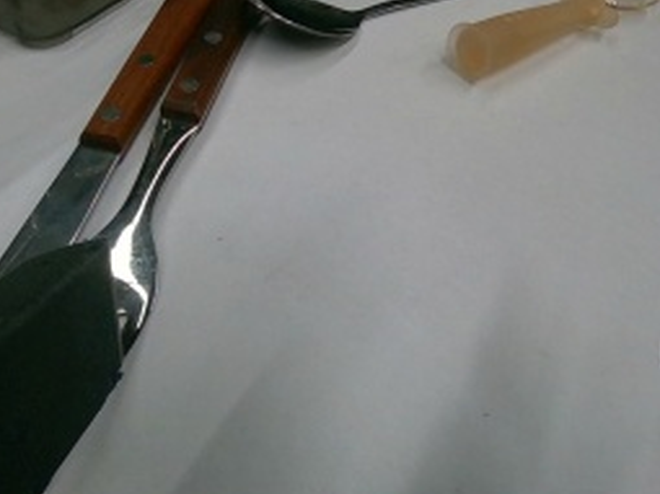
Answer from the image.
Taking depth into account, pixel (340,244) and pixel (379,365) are 1.5 in apart.
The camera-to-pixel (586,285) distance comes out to 6.2 in.
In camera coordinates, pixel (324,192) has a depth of 6.6 in.
